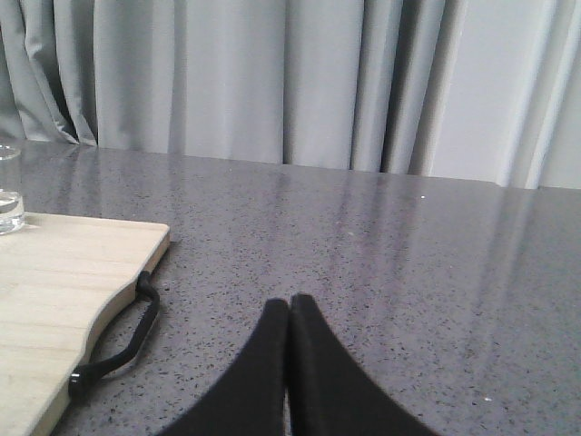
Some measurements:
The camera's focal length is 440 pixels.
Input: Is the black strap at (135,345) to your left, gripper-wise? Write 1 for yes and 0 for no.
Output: 1
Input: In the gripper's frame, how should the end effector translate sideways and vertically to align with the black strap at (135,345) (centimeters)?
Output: Left 8.7cm, down 8.8cm.
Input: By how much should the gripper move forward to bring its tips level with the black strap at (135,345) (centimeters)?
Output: Approx. 10.9cm.
